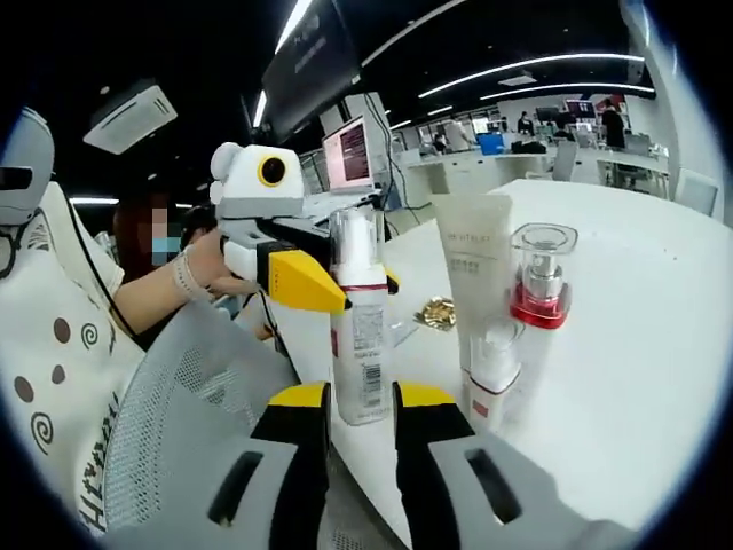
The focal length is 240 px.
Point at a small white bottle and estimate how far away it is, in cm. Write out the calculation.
Position in the image: (360, 329)
Edges: (331, 318), (386, 315)
Size in pixels = sqrt((386 - 331)^2 + (318 - 315)^2) = 55 px
Actual size ≈ 2.8 cm
Depth = focal length * actual size / size in pixels = 240 * 2.8 / 55 = 12.2 cm
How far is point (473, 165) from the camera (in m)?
2.346
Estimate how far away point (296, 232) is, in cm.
19.1
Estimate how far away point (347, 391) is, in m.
0.122
